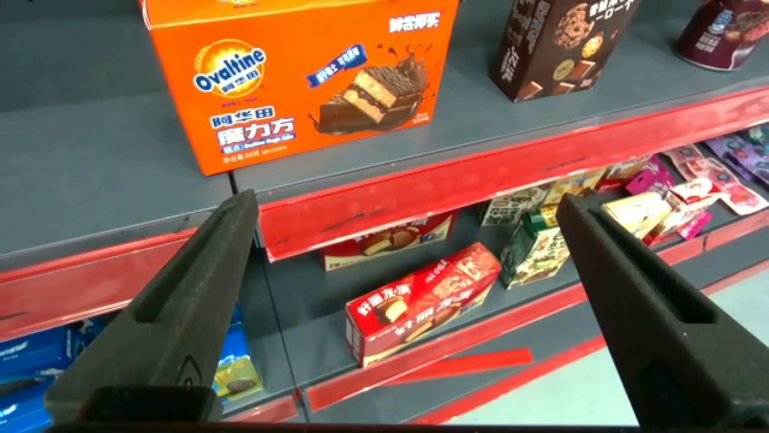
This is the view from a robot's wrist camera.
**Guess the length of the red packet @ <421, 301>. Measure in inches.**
9.6 inches

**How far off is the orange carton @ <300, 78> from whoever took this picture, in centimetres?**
23.2 centimetres

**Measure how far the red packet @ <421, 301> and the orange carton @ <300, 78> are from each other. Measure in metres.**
0.367 metres

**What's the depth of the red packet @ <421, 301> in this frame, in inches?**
20.7 inches

